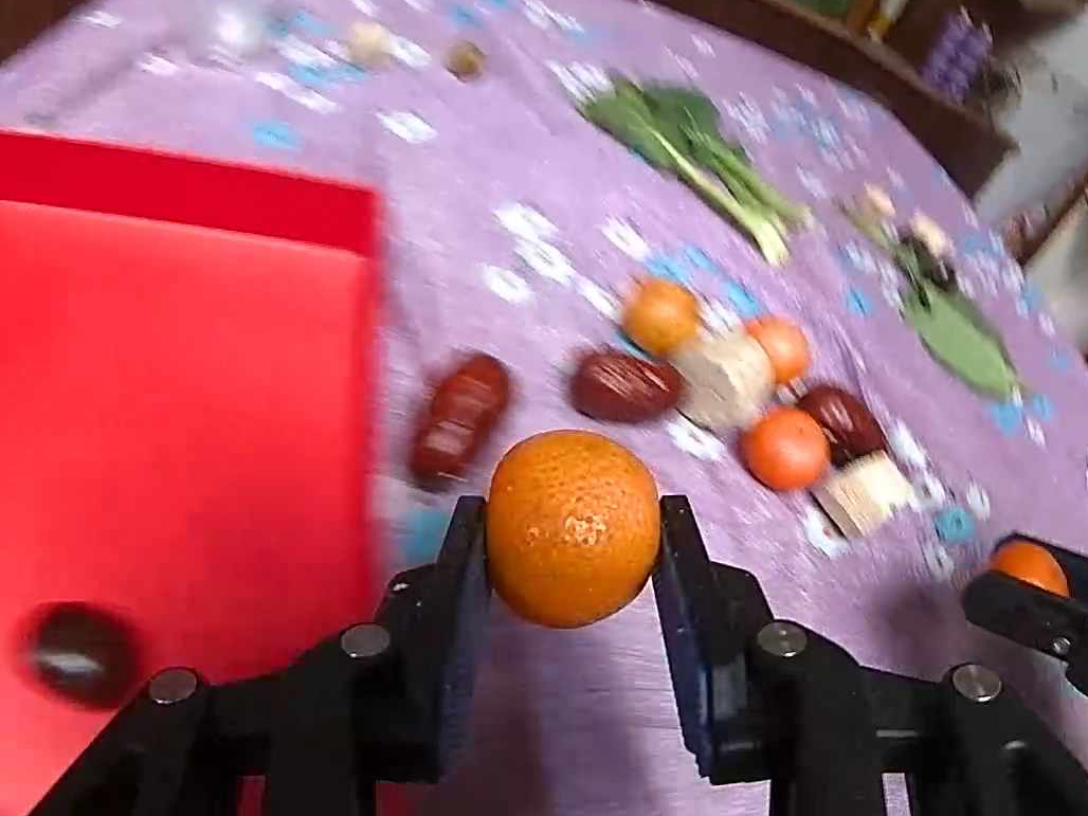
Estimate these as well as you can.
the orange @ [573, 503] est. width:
29 millimeters
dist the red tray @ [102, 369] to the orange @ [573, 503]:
166 millimeters
